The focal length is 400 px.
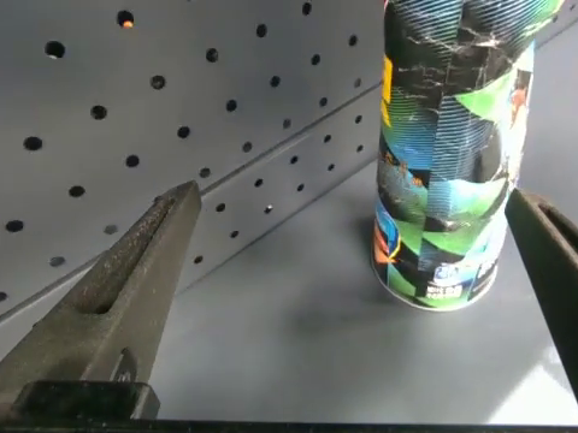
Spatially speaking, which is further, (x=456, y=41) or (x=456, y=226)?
(x=456, y=226)

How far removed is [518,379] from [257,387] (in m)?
0.12

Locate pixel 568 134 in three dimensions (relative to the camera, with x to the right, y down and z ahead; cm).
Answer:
(21.0, -6.2, 27.7)

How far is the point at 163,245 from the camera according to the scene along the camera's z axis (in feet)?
0.34

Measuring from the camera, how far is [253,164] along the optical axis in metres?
0.21

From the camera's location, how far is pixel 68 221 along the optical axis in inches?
6.72

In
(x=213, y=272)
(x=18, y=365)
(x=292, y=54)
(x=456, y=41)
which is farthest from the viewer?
(x=213, y=272)

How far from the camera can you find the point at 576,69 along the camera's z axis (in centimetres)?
32.7

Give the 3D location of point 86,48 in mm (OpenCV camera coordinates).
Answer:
(-68, -57, 139)

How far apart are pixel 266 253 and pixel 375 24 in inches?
5.53

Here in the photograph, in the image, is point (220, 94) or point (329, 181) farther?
point (329, 181)

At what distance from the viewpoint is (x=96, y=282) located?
8.9cm

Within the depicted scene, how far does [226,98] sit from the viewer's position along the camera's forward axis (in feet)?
0.59

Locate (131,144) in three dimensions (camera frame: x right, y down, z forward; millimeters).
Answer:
(-64, -29, 168)

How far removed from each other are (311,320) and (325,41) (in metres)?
0.14

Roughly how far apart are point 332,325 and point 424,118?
12.6cm

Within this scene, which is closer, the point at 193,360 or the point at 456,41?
the point at 456,41

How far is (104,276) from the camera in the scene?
0.298 ft

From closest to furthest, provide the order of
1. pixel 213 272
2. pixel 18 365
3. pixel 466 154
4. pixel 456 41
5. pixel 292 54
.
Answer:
pixel 18 365 → pixel 456 41 → pixel 466 154 → pixel 292 54 → pixel 213 272

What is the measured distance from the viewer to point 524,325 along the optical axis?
0.626ft

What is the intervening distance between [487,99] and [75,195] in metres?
0.16

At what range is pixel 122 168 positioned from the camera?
6.73 inches

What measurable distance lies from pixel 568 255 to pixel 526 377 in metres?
0.12
